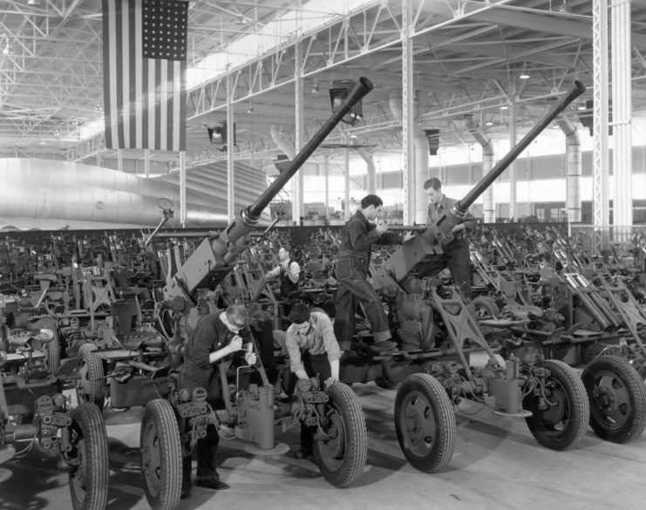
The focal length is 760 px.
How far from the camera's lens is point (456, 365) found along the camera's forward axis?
6387 millimetres

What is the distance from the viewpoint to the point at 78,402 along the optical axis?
7281 millimetres

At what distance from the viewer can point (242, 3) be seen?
66.9 feet

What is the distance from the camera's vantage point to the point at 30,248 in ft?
53.1

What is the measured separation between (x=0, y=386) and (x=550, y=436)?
432cm

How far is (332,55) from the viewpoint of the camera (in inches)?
888

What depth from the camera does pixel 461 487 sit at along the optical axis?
18.4ft

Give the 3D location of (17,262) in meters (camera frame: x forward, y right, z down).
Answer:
(14.43, -5.79, 0.15)

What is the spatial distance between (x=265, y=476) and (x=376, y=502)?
3.39 ft

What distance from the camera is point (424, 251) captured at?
7.59 meters

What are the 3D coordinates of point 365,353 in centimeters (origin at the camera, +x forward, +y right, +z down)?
(735, 41, 95)

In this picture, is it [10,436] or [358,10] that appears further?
[358,10]

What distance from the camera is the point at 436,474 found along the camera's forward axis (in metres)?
5.86

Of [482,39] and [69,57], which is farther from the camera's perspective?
[69,57]

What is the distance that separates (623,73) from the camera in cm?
1547

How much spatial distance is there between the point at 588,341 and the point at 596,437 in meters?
1.56

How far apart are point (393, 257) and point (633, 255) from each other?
337 inches

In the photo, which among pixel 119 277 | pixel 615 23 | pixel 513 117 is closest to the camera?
pixel 119 277

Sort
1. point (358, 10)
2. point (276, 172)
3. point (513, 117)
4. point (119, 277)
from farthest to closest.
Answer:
point (276, 172), point (513, 117), point (358, 10), point (119, 277)

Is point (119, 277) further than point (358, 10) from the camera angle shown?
No

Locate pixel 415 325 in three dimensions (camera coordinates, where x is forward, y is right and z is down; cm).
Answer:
(733, 89, 68)

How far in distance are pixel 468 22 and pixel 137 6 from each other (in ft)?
35.2

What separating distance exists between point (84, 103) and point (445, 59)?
2164 cm
